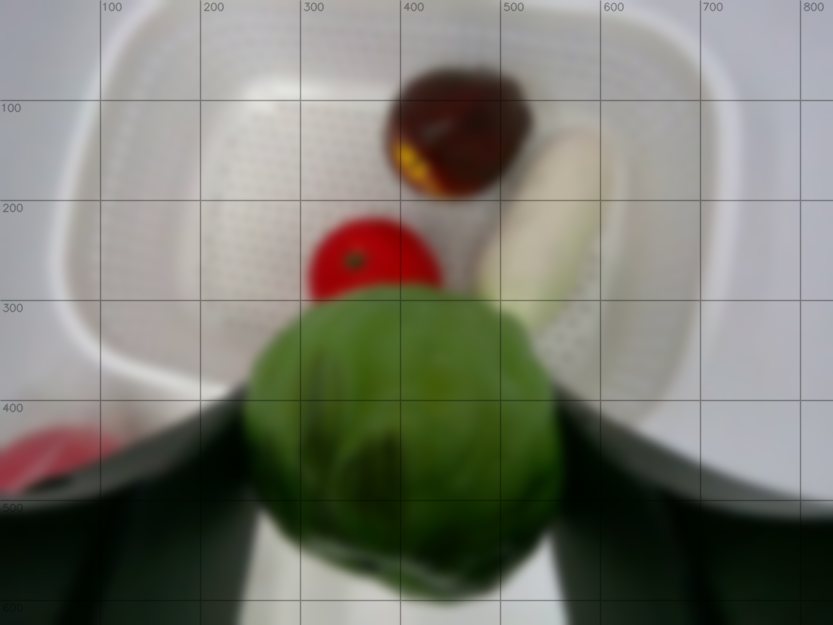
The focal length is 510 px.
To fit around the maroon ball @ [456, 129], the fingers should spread 8.3 centimeters.
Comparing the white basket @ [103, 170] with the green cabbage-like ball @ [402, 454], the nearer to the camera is the green cabbage-like ball.
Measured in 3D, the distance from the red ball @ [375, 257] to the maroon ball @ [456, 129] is 8.2 centimeters.
